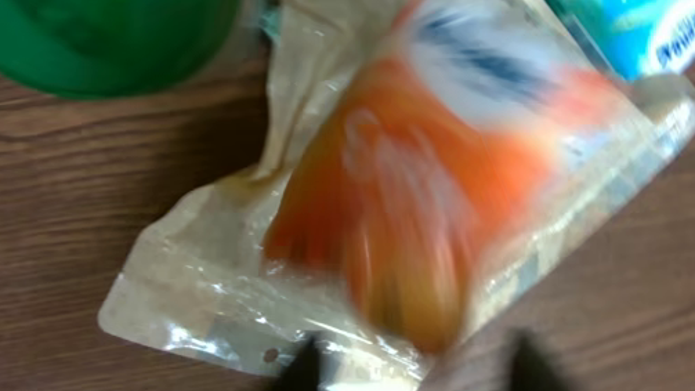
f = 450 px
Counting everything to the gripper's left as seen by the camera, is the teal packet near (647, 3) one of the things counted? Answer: No
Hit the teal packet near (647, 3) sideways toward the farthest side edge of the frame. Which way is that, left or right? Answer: Left
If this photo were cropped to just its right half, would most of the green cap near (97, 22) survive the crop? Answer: No
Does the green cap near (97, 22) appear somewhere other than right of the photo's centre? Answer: Yes
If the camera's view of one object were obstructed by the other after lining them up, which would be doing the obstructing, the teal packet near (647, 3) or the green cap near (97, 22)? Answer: The green cap
